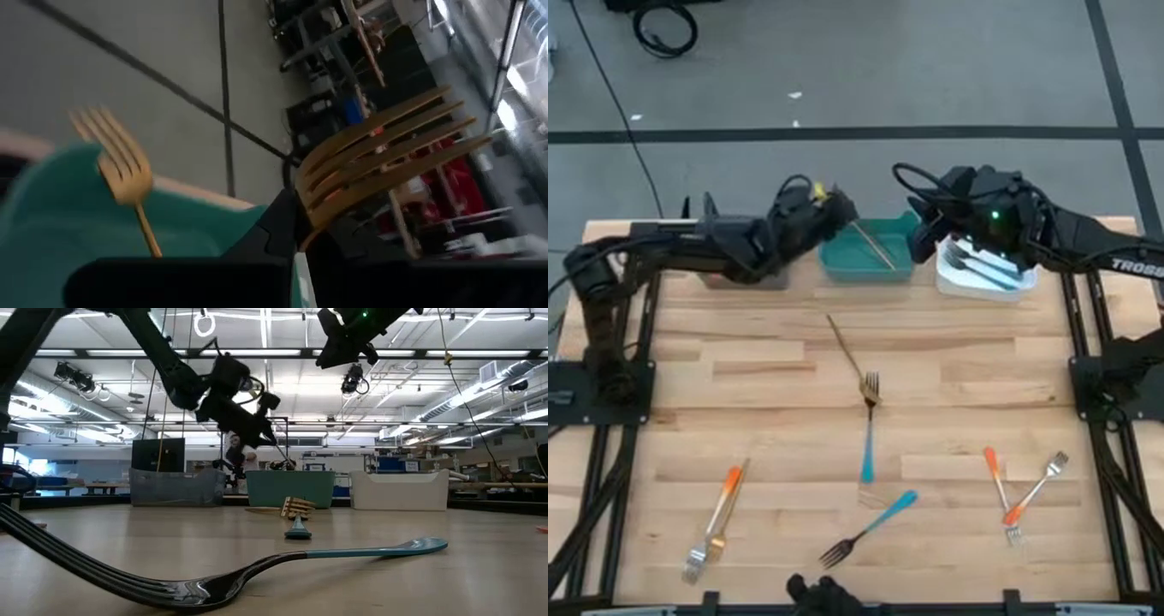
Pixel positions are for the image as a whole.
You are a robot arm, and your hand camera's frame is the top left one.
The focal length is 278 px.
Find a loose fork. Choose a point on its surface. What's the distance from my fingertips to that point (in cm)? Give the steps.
Where the fingertips would meet: pixel (301, 205), depth ≈ 11.0 cm
Loose fork: pixel (120, 167), depth ≈ 15.7 cm
Ahead = object depth − fingertip depth = 15.7 − 11.0 = 4.7 cm
Right of the fingertips ≈ -9.9 cm
Down from the fingertips ≈ -1.3 cm
Straight-line distance = √(ahead² + right² + down²) = √(4.7² + (-9.9)² + (-1.3)²) = 11.0 cm
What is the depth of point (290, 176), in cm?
251.6
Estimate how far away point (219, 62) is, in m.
2.174
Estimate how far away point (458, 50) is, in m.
3.873
